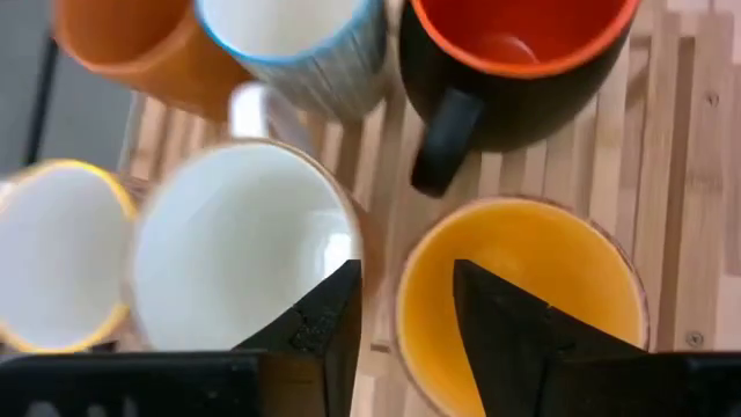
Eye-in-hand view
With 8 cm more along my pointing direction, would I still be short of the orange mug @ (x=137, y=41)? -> yes
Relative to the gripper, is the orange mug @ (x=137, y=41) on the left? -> yes
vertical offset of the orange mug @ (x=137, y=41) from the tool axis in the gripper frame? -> 7.6 cm up
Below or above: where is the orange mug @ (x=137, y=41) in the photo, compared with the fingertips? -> above
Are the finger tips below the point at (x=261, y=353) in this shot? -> no
